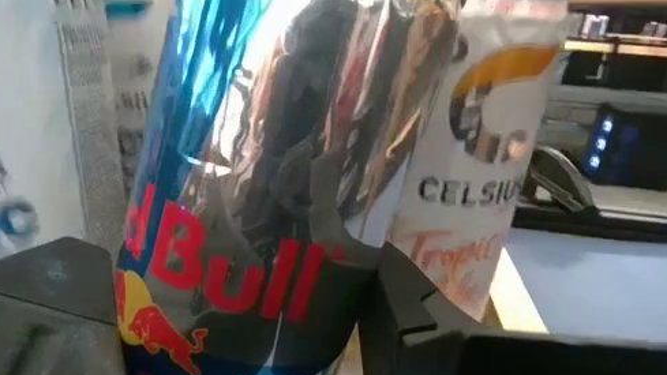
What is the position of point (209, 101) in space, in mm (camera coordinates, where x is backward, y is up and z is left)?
(-72, 14, 21)

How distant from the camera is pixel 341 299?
85mm

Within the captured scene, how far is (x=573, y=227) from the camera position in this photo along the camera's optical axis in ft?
1.128

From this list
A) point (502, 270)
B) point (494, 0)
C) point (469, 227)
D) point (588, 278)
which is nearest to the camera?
point (494, 0)

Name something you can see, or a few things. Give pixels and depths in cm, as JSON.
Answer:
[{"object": "red lettering", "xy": [175, 273], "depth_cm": 7.6}]

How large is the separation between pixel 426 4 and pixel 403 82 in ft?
0.044

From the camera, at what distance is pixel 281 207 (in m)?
0.075

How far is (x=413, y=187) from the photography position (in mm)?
134

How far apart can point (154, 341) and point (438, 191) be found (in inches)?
3.47

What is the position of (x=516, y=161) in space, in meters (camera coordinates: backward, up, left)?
(-0.136, 0.008, -0.054)

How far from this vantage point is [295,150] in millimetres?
74

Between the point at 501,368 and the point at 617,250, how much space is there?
13.50 inches

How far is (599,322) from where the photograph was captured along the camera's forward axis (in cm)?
25.3

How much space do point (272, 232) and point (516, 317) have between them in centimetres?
16.1

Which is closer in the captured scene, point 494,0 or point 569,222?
point 494,0

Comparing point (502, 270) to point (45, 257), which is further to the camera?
point (502, 270)

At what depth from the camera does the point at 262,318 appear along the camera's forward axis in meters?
0.079

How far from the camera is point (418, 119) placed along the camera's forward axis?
85 millimetres
